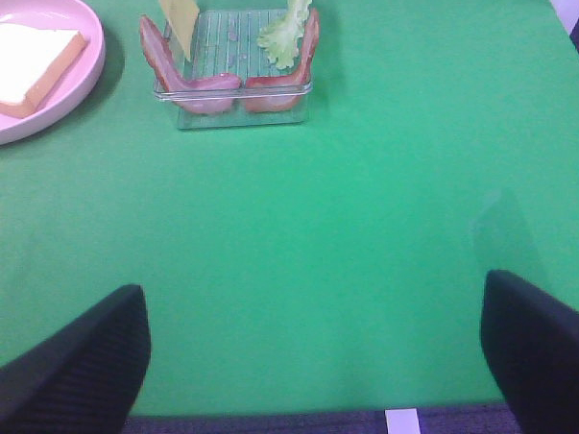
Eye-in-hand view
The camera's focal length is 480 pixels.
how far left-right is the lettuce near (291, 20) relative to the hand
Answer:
left by 0.7 centimetres
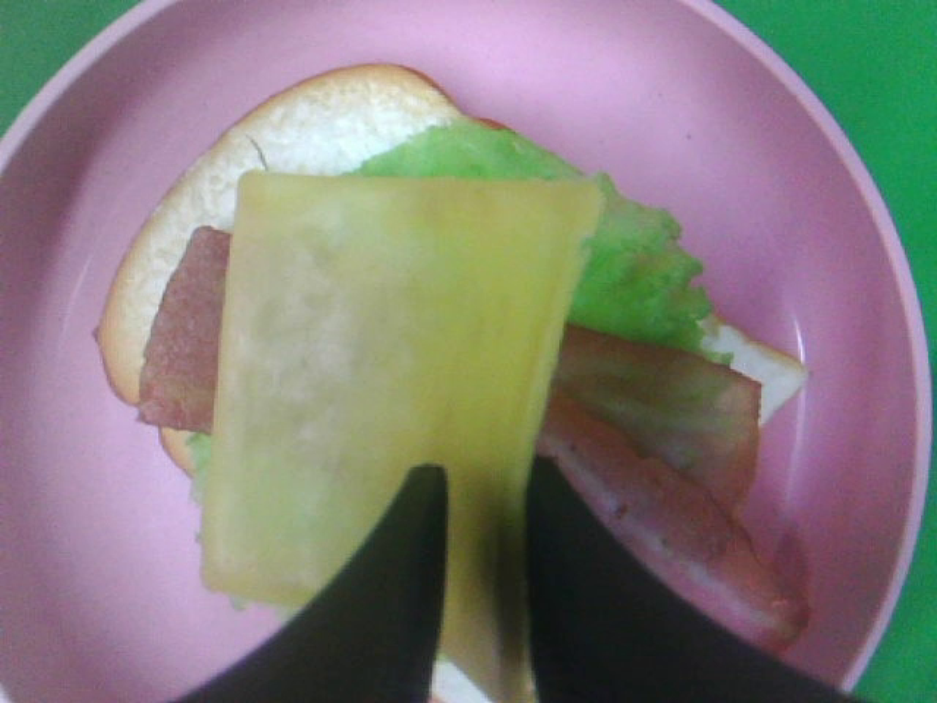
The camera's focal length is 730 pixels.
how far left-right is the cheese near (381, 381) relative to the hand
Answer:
left by 1.5 centimetres
